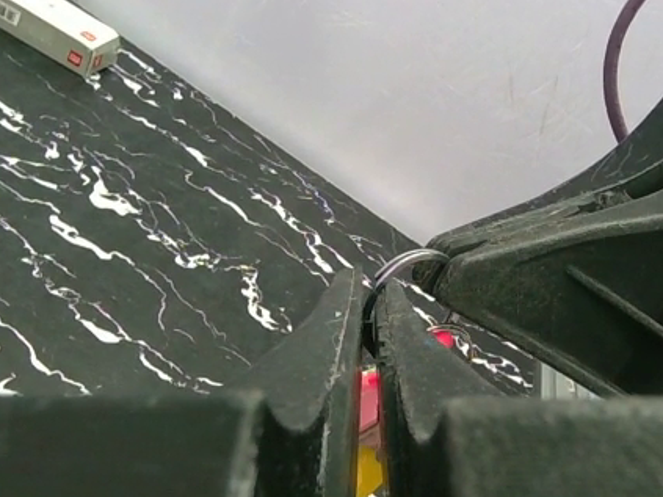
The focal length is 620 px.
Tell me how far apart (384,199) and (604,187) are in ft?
1.79

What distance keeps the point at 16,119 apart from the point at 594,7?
529mm

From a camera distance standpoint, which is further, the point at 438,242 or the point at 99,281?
the point at 99,281

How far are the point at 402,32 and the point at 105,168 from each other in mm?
328

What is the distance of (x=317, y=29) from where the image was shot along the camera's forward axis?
0.66m

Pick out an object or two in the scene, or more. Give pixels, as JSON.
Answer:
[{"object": "key", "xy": [367, 469]}, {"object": "metal ring", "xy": [411, 259]}]

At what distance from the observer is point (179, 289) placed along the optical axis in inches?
18.38

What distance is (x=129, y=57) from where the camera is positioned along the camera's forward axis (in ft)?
2.18

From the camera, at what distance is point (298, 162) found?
69.1 cm

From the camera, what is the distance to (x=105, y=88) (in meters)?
0.60

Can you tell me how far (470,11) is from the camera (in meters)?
0.60

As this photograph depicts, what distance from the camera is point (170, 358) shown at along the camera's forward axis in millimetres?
419

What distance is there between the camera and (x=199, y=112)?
66.3 centimetres

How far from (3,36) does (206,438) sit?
0.65 m

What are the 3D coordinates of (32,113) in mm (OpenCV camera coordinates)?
(-249, -113, 522)

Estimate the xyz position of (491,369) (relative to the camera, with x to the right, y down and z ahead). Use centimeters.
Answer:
(15.6, 11.8, 59.7)

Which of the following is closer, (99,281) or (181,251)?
(99,281)

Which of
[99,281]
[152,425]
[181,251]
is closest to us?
[152,425]
